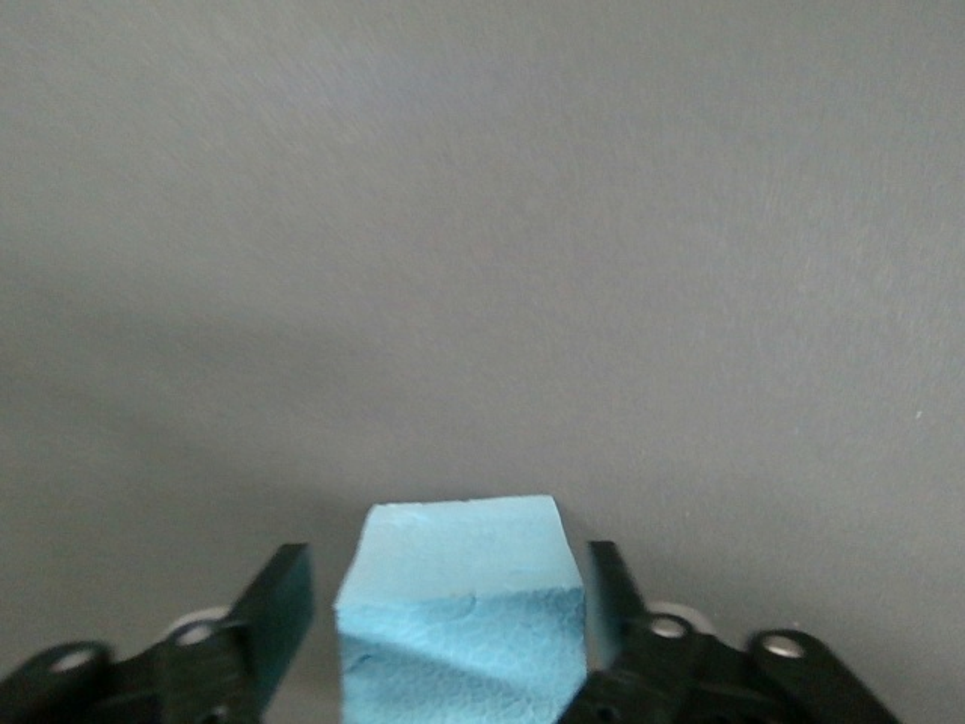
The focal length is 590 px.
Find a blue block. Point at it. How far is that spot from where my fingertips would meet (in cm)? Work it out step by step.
Where the fingertips would meet: at (450, 589), depth: about 16.4 cm
Blue block: at (460, 599), depth: about 13.8 cm
Ahead = object depth - fingertip depth = 13.8 - 16.4 = -2.6 cm
Right of the fingertips: about 0.4 cm
Down from the fingertips: about -0.8 cm
Straight-line distance = sqrt(ahead^2 + right^2 + down^2) = sqrt((-2.6)^2 + 0.4^2 + (-0.8)^2) = 2.7 cm
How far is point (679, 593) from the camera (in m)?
0.197
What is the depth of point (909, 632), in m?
0.198
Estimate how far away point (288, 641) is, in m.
0.138
